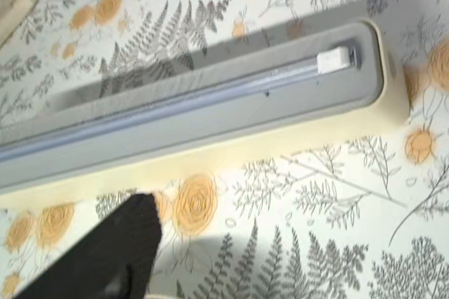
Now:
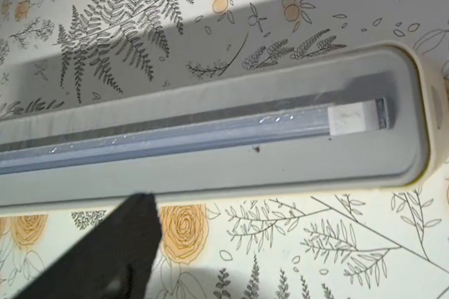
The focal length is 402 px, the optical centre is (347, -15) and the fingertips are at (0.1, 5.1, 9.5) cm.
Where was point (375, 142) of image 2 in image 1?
[348, 80]
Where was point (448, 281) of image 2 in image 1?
[405, 213]
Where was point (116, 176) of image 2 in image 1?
[159, 134]
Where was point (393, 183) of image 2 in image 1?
[360, 106]
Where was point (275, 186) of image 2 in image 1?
[279, 121]
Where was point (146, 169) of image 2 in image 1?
[183, 125]
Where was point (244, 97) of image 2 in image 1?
[260, 64]
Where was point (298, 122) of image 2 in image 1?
[297, 73]
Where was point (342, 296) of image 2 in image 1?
[325, 239]
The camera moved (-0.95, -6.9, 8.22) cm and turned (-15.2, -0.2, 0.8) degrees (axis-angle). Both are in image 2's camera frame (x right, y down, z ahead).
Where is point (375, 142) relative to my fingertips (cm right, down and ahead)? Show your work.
Match in image 1: (348, 80)
Lens distortion: small
Corrected for the turn = (348, 80) rotated by (15.2, 0.2, -0.8) degrees = (350, -28)
Parallax in y = -28 - 142 = -170 px
Pixels from centre = -28 - (-15) = -13 px
Depth = (focal length * move down - pixels from centre * move ahead) / parallax = (402 * (-6.9) - (-13) * 8.22) / (-170) = (-2773.8 - (-106.86)) / (-170) = -2666.94 / (-170) = 15.7 cm
Right of the camera ~ 1.1 cm
Down from the camera ~ 5.7 cm
Offset = (right, down, depth) - fingertips = (1.1, 5.7, 15.7) - (0.1, 5.1, 9.5) = (1.0, 0.6, 6.2) cm
Is that point where the fingertips would close? no
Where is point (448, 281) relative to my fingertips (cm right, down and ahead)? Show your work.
Match in image 1: (405, 213)
Lens distortion: small
Corrected for the turn = (405, 213) rotated by (15.2, 0.2, -0.8) degrees = (403, 87)
Parallax in y = 87 - 281 = -194 px
Pixels from centre = 87 - (-15) = 102 px
Depth = (focal length * move down - pixels from centre * move ahead) / parallax = (402 * (-6.9) - 102 * 8.22) / (-194) = (-2773.8 - 838.44) / (-194) = -3612.24 / (-194) = 18.6 cm
Right of the camera ~ 4.7 cm
Down from the camera ~ 12.8 cm
Offset = (right, down, depth) - fingertips = (4.7, 12.8, 18.6) - (0.1, 5.1, 9.5) = (4.6, 7.7, 9.1) cm
Is that point where the fingertips would close? no
